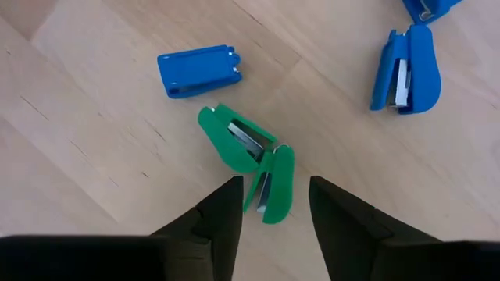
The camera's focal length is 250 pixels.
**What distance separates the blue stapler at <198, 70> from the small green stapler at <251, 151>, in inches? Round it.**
Approximately 2 in.

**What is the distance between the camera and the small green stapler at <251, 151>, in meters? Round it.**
Roughly 0.13 m from the viewpoint.

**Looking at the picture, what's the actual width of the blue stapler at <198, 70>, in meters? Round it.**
0.02 m wide.

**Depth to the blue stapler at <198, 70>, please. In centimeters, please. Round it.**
12 cm.

